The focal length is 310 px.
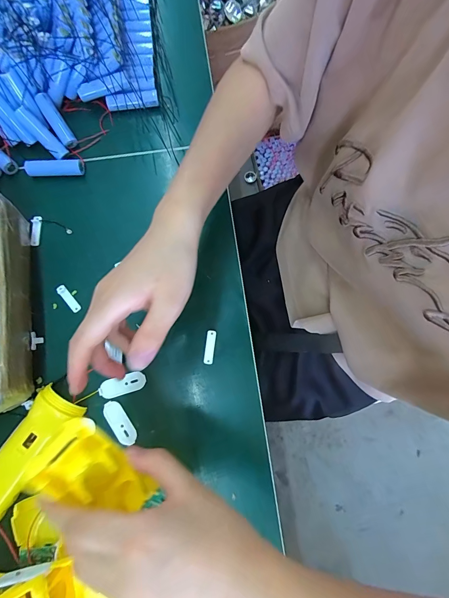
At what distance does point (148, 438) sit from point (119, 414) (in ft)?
0.131

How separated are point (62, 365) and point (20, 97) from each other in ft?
1.012

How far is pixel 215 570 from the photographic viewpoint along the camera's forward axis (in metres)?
0.177

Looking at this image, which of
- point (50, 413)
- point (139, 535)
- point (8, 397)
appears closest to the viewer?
point (139, 535)

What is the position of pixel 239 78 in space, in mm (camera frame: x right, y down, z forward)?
(15, -217, 306)

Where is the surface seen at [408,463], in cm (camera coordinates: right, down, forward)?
(62.2, 55.6, 105.3)

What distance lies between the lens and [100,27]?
0.376 meters

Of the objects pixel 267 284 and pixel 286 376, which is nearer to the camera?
pixel 286 376

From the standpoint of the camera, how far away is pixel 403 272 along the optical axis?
0.245 metres

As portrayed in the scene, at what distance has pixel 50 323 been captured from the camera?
0.352m

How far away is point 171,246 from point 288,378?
28.1cm

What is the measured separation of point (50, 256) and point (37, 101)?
0.187 metres

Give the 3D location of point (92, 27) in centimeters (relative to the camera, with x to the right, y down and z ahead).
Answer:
(-15.8, -32.5, 37.1)

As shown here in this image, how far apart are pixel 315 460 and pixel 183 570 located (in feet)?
3.240

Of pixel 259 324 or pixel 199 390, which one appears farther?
pixel 259 324

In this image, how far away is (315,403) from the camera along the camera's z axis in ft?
1.415

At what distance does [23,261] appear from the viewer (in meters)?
0.337

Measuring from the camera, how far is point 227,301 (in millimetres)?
366

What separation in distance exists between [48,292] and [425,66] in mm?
391

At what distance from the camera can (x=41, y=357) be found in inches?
13.61

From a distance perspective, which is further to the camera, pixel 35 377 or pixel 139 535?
pixel 35 377

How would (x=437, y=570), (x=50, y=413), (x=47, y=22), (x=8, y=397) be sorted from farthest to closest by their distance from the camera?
(x=437, y=570), (x=47, y=22), (x=50, y=413), (x=8, y=397)

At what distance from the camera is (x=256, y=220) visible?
470 millimetres
